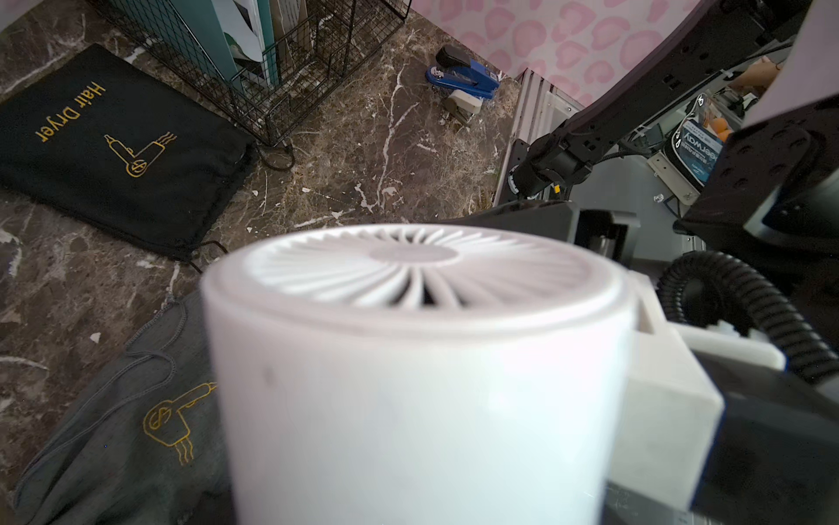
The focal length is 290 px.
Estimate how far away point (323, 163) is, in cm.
46.3
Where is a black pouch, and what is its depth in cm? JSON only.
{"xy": [115, 150], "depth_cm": 36.8}
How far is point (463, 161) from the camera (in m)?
0.56
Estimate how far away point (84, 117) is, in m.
0.35
